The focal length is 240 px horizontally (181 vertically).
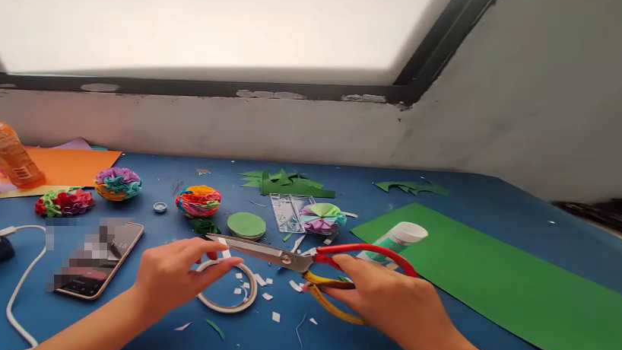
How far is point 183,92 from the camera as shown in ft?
1.700

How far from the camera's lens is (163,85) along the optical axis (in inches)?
19.55

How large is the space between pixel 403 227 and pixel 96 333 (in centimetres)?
38.0

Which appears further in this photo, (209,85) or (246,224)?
(209,85)

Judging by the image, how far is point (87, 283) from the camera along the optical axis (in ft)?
0.709

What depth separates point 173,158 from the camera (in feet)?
1.914

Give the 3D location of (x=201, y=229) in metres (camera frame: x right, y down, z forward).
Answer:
(-0.157, 0.114, 0.349)

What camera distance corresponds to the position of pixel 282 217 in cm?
47.4

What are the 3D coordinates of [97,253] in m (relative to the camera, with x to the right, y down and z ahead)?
(-0.285, 0.149, 0.251)

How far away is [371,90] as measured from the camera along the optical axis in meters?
0.665

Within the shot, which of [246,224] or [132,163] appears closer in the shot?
[246,224]

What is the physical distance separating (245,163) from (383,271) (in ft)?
1.472

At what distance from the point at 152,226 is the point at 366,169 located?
593 mm

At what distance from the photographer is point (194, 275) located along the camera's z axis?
0.211 meters

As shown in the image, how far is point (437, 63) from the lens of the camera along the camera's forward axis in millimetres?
666

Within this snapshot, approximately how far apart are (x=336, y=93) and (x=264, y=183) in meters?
0.307

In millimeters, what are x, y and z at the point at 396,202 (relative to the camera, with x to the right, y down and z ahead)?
(160, 77, 643)

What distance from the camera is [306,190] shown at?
1.866ft

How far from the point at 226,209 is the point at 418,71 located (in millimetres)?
538

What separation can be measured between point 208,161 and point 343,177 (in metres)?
0.335
